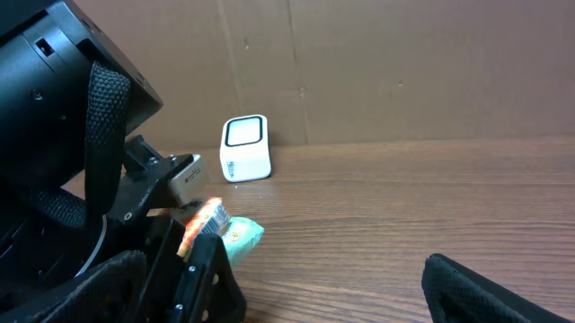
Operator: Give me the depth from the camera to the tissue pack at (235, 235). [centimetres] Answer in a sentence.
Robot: The tissue pack at (235, 235) has a depth from the camera of 23.6 centimetres.
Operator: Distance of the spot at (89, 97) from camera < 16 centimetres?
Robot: Yes.
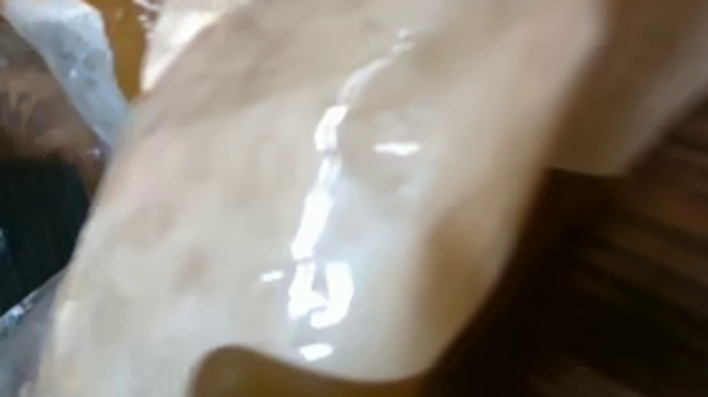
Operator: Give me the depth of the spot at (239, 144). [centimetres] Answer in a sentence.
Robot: The spot at (239, 144) has a depth from the camera of 7.6 centimetres.
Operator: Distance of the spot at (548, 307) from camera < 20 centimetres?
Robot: Yes.
